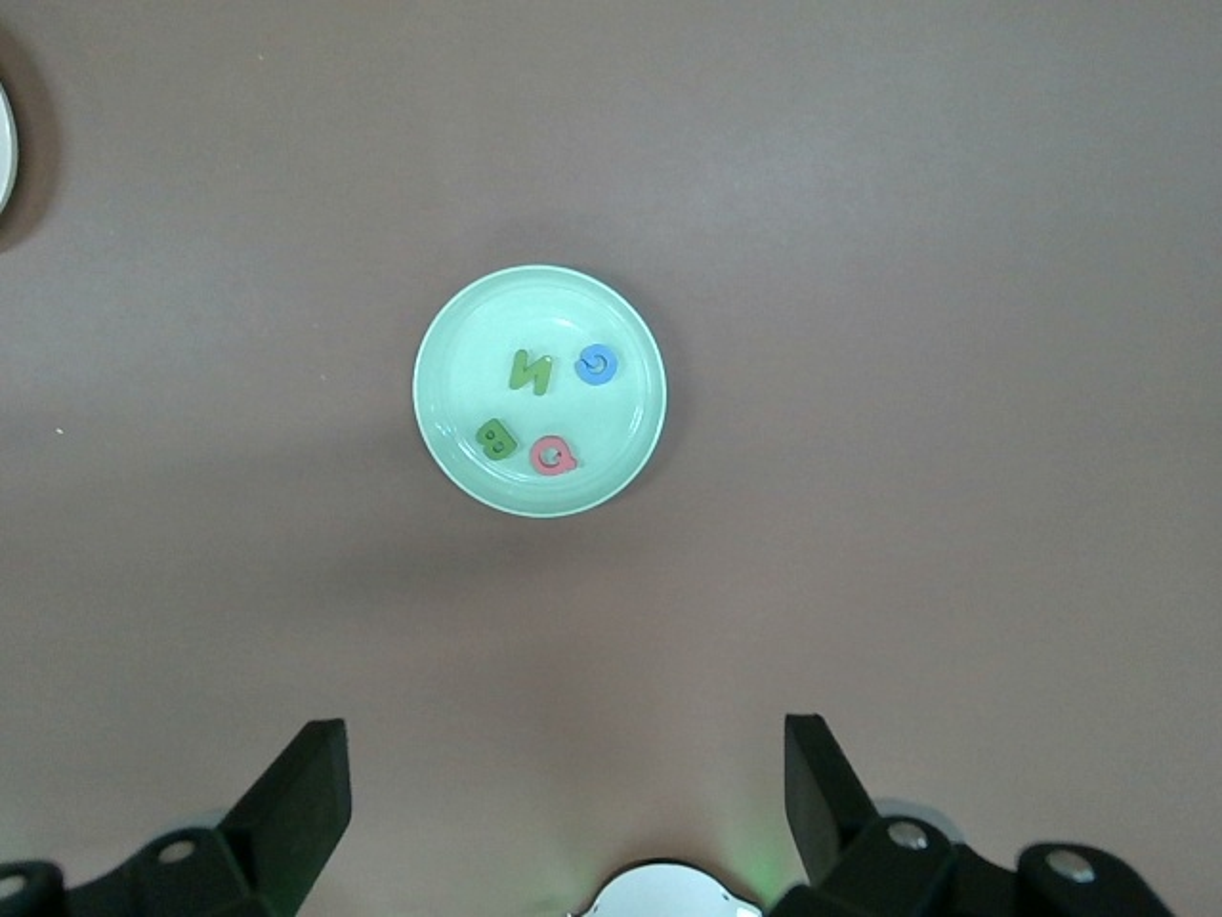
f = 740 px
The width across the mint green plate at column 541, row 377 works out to 7.7 in.
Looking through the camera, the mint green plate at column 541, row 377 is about 23.4 in away.
